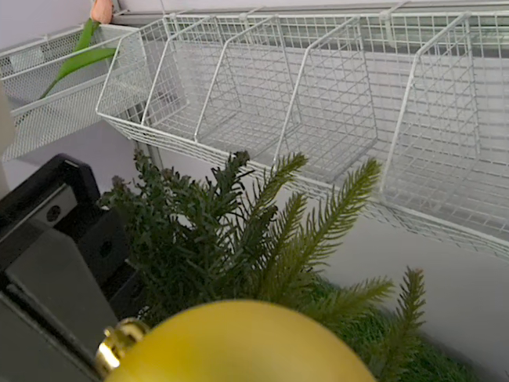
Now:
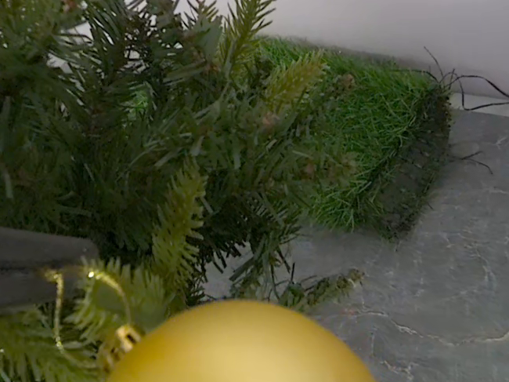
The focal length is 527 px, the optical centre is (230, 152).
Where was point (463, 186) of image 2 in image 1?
out of view
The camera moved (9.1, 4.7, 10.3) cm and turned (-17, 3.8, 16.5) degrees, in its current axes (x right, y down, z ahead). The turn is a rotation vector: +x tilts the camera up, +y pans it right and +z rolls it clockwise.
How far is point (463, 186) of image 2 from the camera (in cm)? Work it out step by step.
Same point in image 1: out of view, so can't triangulate
Estimated depth ≈ 42.9 cm
